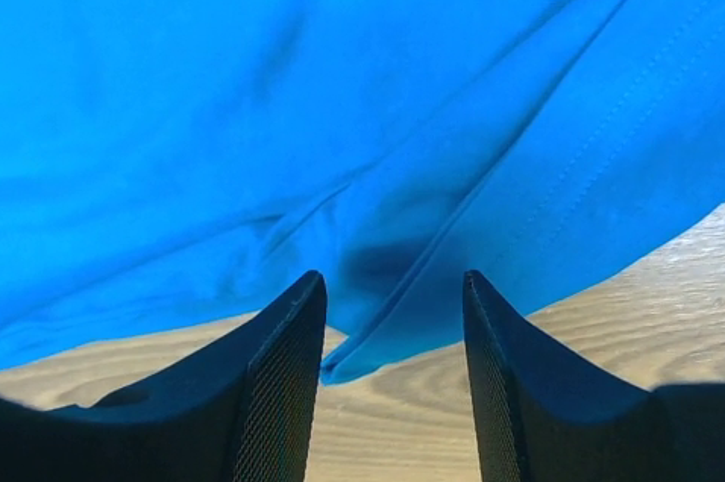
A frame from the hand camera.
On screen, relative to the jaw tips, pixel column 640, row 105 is higher.
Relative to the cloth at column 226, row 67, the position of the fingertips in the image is lower.
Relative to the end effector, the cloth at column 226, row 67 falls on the left.
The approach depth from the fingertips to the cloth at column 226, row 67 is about 6.0 centimetres.
